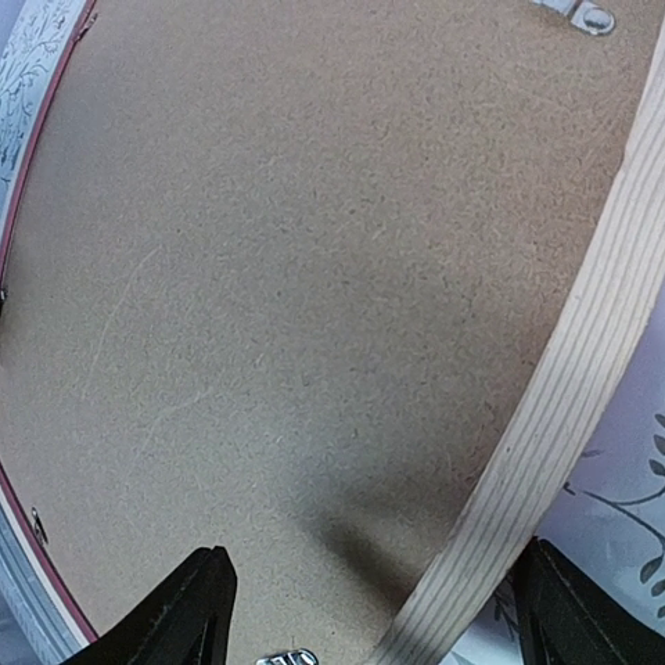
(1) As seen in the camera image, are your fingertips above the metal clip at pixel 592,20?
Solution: No
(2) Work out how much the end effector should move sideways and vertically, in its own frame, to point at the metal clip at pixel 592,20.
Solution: Right 52 mm; up 117 mm
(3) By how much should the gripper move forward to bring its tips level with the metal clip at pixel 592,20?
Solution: 46 mm
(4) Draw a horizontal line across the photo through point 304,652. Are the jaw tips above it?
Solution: Yes
